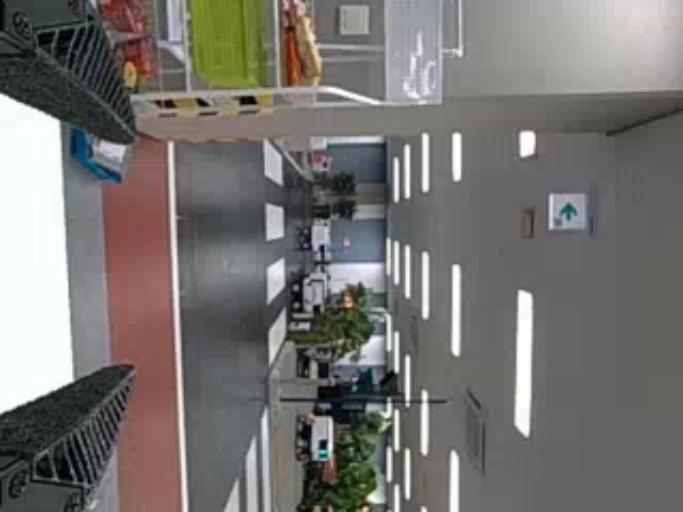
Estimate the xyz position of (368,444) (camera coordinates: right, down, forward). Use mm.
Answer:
(624, 4510, 11070)

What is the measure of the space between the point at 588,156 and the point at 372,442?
9.578 meters

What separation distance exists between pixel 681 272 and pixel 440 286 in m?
5.347

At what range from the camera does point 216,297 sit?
407.6 centimetres

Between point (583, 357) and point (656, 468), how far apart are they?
0.828 meters

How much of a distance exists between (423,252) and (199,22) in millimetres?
8189

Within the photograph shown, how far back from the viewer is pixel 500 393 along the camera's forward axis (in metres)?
4.833

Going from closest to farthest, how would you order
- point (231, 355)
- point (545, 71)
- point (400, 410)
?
point (545, 71)
point (231, 355)
point (400, 410)

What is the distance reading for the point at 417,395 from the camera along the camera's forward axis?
9.586 m

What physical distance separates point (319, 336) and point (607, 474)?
20.796ft

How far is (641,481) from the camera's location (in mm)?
2604

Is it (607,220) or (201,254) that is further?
(201,254)

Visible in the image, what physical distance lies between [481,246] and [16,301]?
17.716ft

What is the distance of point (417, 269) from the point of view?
33.100 feet

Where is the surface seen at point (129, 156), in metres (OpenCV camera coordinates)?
(-0.965, -0.451, 2.042)

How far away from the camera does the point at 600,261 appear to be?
9.707 ft

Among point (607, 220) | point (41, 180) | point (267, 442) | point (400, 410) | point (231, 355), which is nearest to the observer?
point (41, 180)

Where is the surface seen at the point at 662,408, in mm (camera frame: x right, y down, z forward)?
(1626, 775, 2419)

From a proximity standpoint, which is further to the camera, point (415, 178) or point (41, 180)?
point (415, 178)

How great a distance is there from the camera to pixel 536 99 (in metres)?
2.102

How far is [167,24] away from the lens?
1.708 m

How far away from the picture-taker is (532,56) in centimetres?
200.3

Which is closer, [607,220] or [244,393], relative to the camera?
[607,220]
